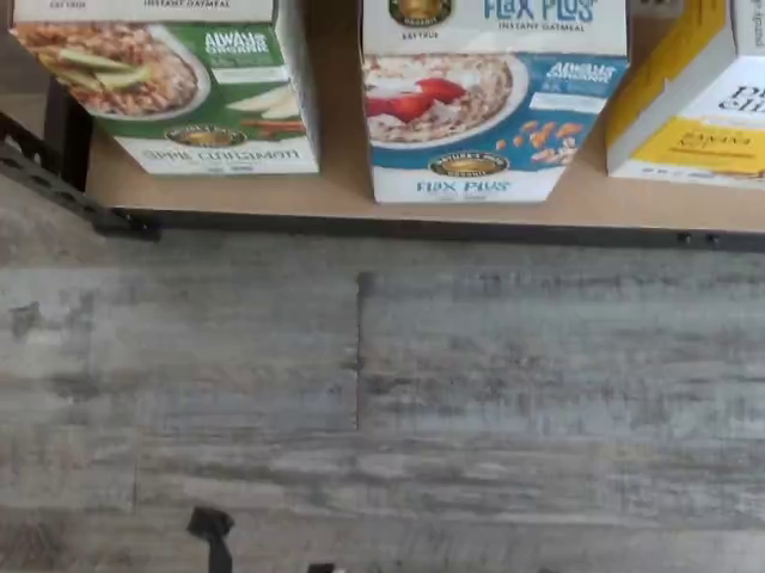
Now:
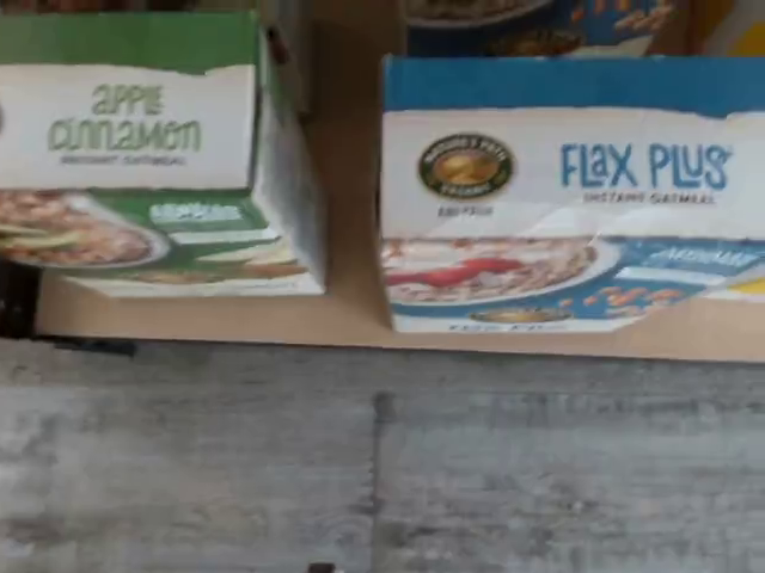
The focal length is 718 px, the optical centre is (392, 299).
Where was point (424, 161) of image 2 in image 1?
[392, 3]
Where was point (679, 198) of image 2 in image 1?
[561, 27]
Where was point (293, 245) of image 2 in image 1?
[298, 99]
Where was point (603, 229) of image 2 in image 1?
[512, 47]
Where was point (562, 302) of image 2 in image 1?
[498, 144]
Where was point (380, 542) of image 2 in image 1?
[364, 391]
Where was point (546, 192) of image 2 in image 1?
[474, 22]
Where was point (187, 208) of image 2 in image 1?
[230, 37]
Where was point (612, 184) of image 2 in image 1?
[517, 17]
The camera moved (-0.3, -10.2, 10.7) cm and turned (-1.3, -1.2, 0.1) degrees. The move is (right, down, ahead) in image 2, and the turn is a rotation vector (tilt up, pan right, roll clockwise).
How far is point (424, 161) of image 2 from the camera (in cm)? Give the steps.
In image 1: (392, 3)
Lens distortion: small
Corrected for the turn = (392, 3) rotated by (1.3, 1.2, -0.1) degrees = (407, -16)
Shift in y = -16 - 161 = -177 px
Pixels from centre = -16 - 299 = -315 px
Depth = (focal length * move down - pixels from centre * move ahead) / shift = (718 * (-10.2) - (-315) * 10.7) / (-177) = (-7323.6 - (-3370.5)) / (-177) = -3953.1 / (-177) = 22.3 cm
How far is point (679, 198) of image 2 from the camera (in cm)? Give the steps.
In image 1: (561, 27)
Lens distortion: small
Corrected for the turn = (561, 27) rotated by (1.3, 1.2, -0.1) degrees = (578, 6)
Shift in y = 6 - 198 = -192 px
Pixels from centre = 6 - 299 = -293 px
Depth = (focal length * move down - pixels from centre * move ahead) / shift = (718 * (-10.2) - (-293) * 10.7) / (-192) = (-7323.6 - (-3135.1)) / (-192) = -4188.5 / (-192) = 21.8 cm
